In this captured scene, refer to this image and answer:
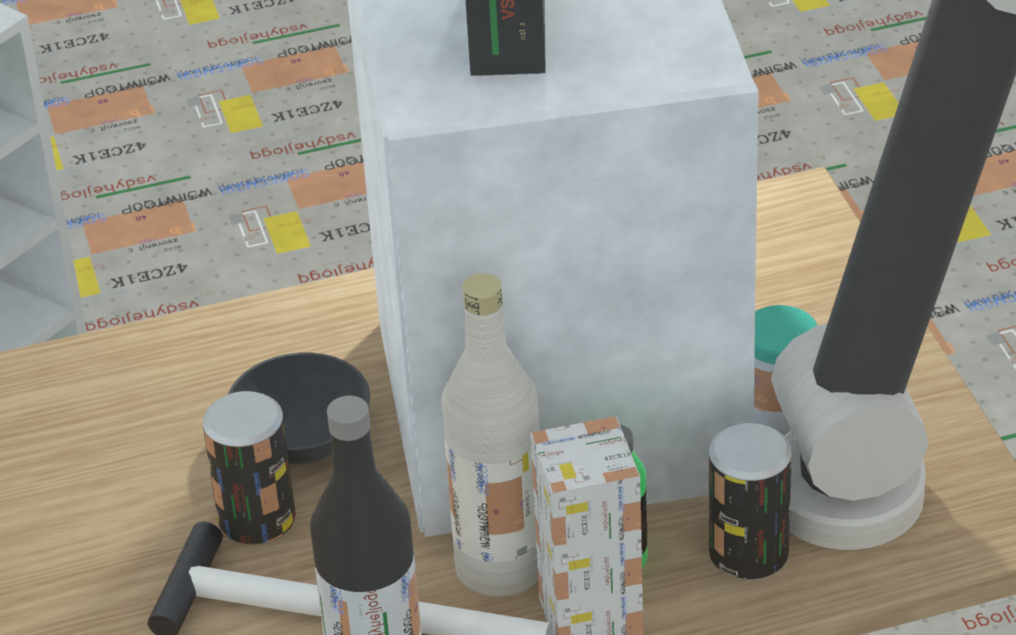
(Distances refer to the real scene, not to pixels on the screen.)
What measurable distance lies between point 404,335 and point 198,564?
0.897ft

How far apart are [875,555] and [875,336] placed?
211 millimetres

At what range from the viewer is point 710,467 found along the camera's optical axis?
2251 millimetres

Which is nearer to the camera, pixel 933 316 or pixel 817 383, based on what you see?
pixel 817 383

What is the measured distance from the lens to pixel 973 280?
149.71 inches

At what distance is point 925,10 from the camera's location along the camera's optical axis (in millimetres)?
4294

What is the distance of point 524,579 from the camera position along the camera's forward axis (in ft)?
7.534

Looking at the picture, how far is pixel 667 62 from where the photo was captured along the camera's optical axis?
84.57 inches

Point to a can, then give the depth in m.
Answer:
[249,467], 2.296 m

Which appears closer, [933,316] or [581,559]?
[581,559]

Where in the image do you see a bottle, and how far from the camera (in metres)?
(362,537), 2.076 metres

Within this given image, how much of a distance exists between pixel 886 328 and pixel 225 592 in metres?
0.579

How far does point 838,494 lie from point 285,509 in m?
0.461

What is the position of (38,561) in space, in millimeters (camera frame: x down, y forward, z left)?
(205, 2356, 395)

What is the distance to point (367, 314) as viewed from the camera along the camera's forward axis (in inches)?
101.60

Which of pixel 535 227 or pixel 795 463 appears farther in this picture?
pixel 795 463

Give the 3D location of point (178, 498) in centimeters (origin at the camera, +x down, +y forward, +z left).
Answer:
(15.6, 240.6, 28.3)

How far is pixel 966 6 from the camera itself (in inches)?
80.04

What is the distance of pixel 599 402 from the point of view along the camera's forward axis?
7.517 ft
